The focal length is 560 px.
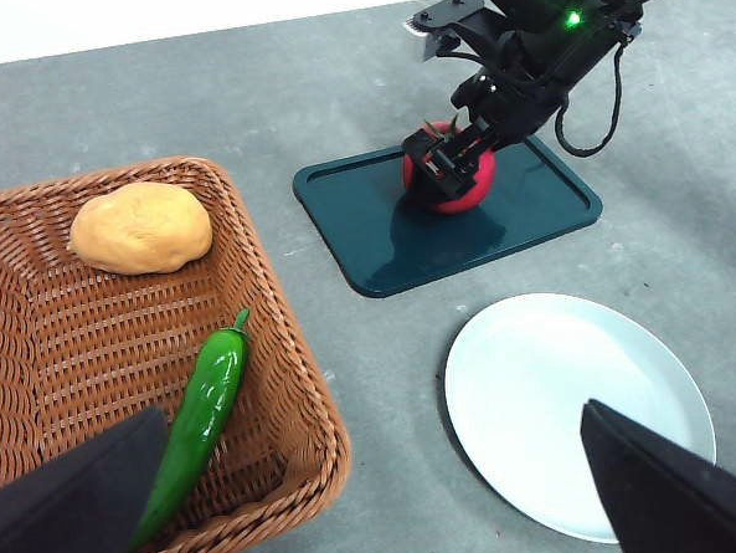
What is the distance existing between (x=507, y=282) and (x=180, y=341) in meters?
0.268

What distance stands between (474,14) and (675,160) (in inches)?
13.42

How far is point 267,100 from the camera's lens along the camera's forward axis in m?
0.627

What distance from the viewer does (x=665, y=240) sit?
53.6 cm

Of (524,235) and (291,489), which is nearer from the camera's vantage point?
(291,489)

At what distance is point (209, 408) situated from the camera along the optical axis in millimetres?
340

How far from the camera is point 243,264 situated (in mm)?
397

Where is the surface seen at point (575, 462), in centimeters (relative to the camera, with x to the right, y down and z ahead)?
(13.8, 12.4, 37.4)

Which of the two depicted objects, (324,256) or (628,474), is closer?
(628,474)

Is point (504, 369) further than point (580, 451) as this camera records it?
Yes

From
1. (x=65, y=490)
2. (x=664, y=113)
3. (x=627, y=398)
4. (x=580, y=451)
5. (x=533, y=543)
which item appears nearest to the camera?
(x=65, y=490)

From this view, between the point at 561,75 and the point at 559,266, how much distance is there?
17.3 cm

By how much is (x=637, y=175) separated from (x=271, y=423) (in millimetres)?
465

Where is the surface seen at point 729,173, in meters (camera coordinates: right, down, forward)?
(0.395, -0.113, 0.615)

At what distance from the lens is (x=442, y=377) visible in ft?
1.362

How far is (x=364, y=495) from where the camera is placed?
13.96 inches

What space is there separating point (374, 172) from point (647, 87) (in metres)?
0.409

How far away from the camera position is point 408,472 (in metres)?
0.366

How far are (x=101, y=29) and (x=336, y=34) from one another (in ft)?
0.912

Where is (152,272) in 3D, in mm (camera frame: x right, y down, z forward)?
(-166, -3, 437)

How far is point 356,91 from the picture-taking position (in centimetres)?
65.5

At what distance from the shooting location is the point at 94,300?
0.422m

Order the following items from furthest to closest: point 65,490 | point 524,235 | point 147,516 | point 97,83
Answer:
point 97,83 > point 524,235 > point 147,516 > point 65,490
